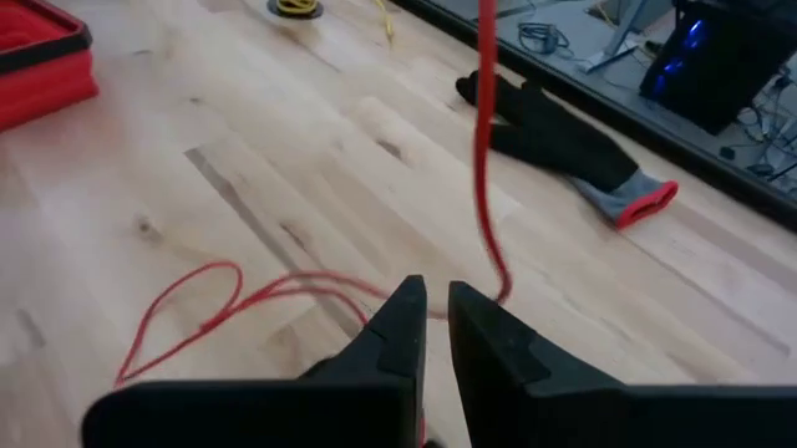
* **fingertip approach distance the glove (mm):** 269
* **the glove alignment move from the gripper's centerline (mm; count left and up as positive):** (-119, 3)
